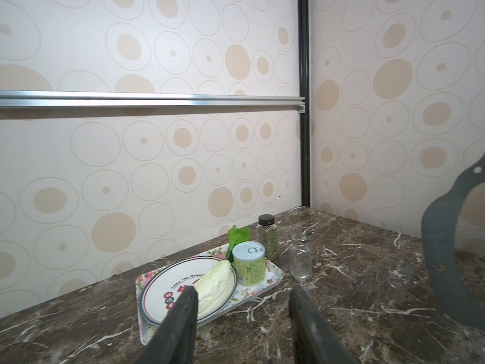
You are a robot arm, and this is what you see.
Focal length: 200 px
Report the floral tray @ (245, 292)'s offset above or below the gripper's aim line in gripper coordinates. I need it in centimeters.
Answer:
Down 29.8 cm.
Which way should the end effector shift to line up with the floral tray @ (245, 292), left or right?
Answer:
Right.
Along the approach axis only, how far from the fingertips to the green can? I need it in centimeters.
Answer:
28.4 cm.
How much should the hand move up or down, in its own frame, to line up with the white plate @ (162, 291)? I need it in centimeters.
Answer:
Down 30.8 cm.
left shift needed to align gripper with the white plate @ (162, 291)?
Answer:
Yes.
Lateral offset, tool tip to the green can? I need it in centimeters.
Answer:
Right 1.7 cm.
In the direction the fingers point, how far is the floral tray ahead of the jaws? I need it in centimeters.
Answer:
22.4 cm.
